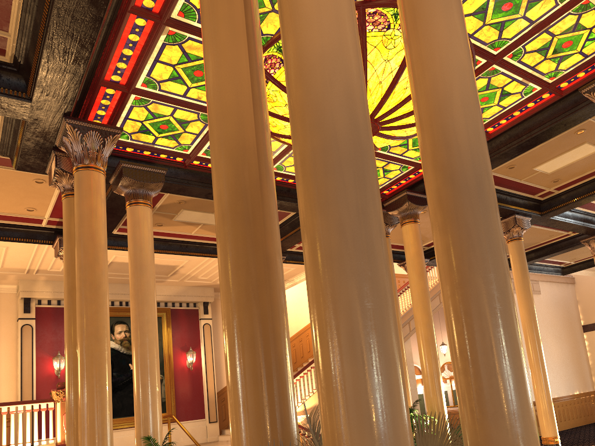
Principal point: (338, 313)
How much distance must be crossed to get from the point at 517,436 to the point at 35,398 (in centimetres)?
1368

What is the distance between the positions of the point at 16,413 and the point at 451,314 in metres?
13.8

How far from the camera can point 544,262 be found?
18.0 metres

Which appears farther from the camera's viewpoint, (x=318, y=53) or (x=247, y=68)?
(x=247, y=68)

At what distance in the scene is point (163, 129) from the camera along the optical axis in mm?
6966

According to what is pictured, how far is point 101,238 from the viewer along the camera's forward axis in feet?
19.9

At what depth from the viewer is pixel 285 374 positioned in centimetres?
258

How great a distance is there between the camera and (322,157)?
2006mm

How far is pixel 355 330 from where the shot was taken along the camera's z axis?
1.87 metres

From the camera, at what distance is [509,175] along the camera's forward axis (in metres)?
10.0

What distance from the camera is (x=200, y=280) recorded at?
595 inches

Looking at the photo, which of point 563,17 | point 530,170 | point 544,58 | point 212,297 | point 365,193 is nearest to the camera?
point 365,193

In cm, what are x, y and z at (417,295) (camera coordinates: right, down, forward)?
(147, -31, 927)

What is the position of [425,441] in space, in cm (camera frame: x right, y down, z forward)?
(49, 70, 276)

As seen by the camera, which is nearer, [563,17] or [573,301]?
[563,17]

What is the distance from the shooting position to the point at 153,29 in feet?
17.0

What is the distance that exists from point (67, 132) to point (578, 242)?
13633mm

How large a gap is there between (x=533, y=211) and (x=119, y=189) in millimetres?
8781

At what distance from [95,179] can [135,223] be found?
112 cm

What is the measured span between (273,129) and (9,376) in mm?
10505

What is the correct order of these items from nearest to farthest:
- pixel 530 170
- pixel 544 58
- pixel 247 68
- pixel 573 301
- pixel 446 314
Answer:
pixel 446 314
pixel 247 68
pixel 544 58
pixel 530 170
pixel 573 301

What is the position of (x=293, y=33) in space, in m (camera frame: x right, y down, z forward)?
(-0.20, -1.19, 2.15)

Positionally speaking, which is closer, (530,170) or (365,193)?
(365,193)
